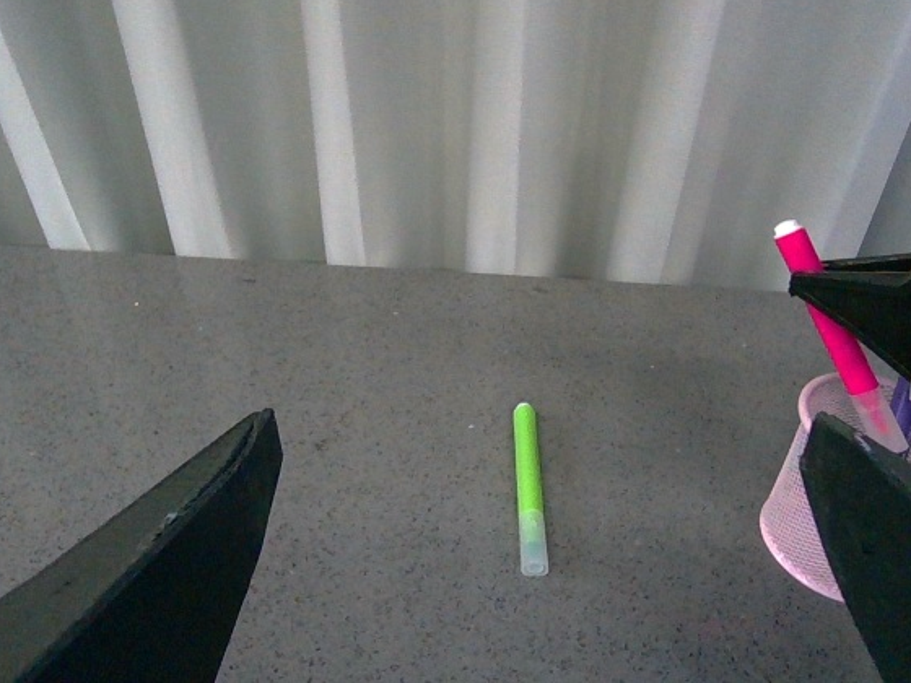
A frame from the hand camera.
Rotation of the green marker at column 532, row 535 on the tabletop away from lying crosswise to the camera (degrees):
88°
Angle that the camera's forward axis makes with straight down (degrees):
54°
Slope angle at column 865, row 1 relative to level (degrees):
86°
